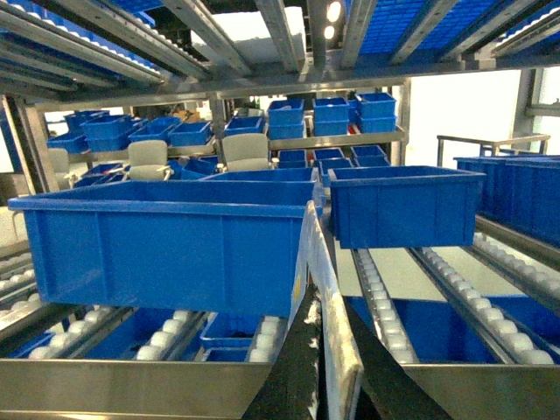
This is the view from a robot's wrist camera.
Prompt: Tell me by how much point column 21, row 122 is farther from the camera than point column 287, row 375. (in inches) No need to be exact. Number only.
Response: 42

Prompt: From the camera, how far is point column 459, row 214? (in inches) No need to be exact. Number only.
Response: 32

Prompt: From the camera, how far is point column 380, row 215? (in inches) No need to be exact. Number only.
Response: 32

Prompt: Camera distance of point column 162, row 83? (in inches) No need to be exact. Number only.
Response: 45

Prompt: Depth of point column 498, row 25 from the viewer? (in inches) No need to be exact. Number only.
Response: 31

